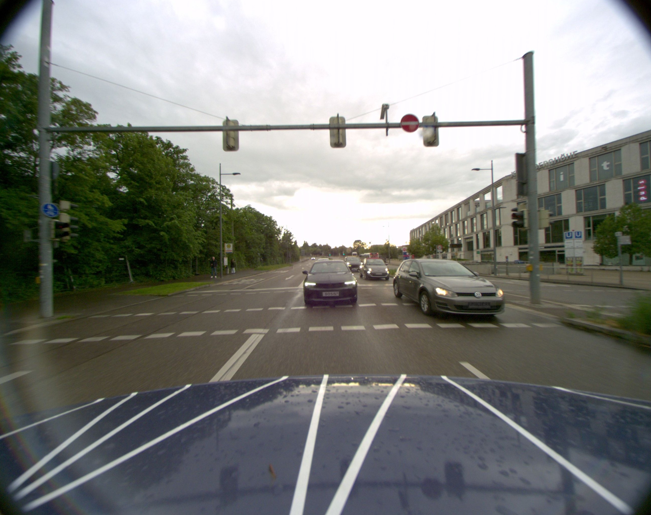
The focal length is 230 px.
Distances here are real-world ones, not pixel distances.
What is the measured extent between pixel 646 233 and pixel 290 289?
32.6m

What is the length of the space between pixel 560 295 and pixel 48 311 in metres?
18.8

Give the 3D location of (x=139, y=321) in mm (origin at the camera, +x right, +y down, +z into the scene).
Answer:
(-5576, 1922, 6895)

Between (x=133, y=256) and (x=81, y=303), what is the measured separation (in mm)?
7090

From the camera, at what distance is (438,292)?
5.74m

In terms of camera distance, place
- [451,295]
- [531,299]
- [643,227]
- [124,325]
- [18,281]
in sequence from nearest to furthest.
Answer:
[451,295]
[124,325]
[531,299]
[18,281]
[643,227]

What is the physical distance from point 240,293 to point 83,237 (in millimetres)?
8586

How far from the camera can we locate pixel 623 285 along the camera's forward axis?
42.1 feet

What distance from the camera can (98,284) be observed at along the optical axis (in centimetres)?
1284

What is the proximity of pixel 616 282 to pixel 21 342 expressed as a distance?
86.9 feet

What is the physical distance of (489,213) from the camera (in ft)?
149

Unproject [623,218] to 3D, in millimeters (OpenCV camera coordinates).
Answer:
(28631, -3714, 21928)

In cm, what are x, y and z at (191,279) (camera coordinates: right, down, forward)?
(-1123, 190, 1927)

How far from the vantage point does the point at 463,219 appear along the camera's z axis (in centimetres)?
5698

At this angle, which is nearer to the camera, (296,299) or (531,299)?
(531,299)

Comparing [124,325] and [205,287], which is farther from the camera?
[205,287]

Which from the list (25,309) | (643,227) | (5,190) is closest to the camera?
(25,309)

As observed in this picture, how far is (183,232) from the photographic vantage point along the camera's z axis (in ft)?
55.5

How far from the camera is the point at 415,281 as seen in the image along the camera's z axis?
662 cm

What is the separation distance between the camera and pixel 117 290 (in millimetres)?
13311

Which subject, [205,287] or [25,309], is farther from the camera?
[205,287]

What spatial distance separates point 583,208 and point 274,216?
5441cm

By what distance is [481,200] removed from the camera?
48636 mm
